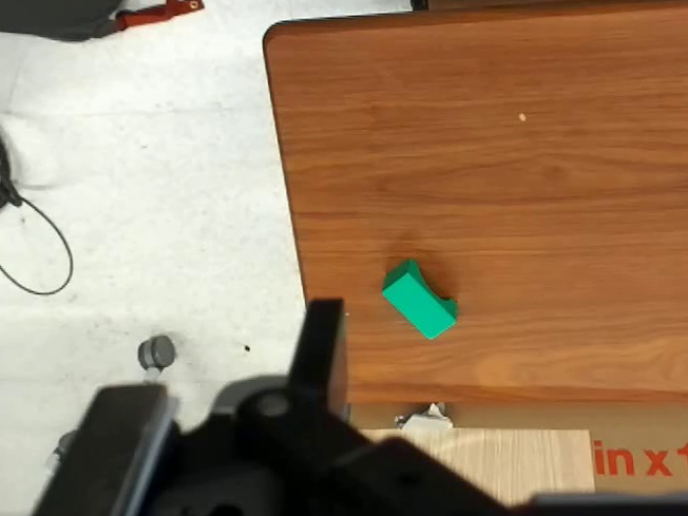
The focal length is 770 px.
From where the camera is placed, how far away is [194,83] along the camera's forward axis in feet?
5.154

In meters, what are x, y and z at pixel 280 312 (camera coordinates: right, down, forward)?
(-0.142, 0.125, 1.805)

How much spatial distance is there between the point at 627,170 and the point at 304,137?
10.19 inches

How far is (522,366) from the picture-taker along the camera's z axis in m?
0.692

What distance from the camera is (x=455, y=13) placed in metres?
0.573

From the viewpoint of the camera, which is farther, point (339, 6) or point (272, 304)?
point (272, 304)

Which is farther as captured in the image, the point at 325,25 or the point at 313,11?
the point at 313,11

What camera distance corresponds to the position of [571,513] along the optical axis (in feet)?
0.301

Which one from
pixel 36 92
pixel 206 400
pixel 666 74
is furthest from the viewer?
pixel 206 400

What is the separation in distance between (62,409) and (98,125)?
32.79 inches

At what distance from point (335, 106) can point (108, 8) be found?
942 millimetres

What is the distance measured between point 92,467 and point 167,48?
153.8 centimetres

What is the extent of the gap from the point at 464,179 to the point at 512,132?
2.16 inches

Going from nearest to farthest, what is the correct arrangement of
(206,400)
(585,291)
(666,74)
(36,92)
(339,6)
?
(666,74), (585,291), (339,6), (36,92), (206,400)

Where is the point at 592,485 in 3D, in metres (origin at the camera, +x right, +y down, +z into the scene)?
(0.223, 0.205, 0.680)

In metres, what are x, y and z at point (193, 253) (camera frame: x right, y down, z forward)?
(-0.330, -0.011, 1.775)

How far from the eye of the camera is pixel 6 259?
1.906 meters

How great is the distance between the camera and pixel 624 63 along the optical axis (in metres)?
0.551

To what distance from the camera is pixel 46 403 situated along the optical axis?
83.21 inches

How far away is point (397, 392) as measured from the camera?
2.412 feet

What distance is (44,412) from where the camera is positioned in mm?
2133

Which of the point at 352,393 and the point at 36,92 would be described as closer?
the point at 352,393

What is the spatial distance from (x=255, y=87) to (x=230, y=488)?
1.487 meters
